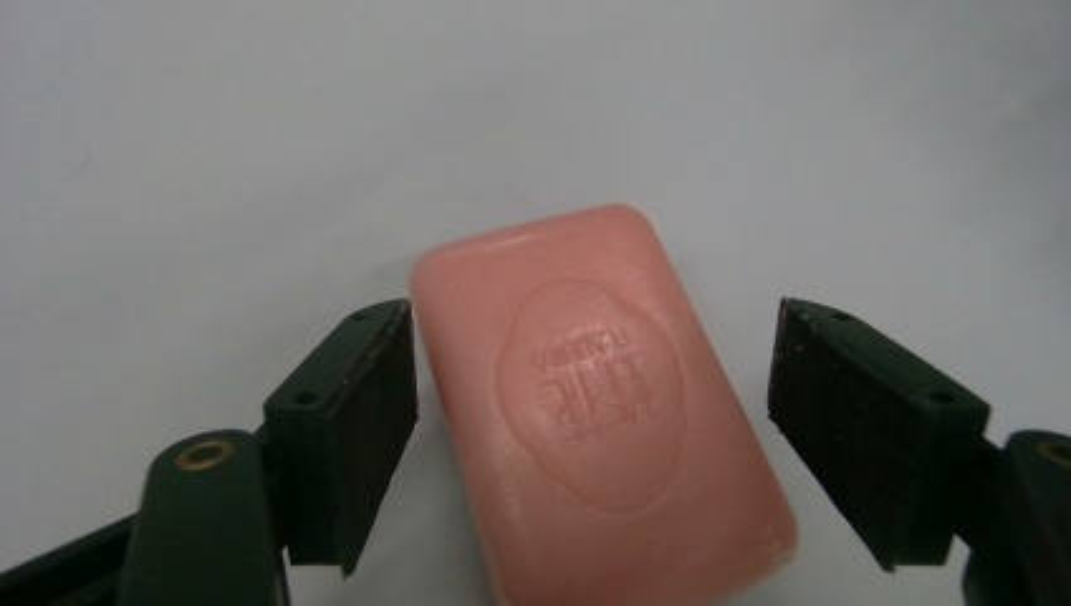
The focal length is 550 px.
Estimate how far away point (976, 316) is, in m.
0.140
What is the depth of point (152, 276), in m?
0.133
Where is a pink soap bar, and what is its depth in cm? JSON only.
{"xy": [635, 513], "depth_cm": 8.8}
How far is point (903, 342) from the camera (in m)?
0.135
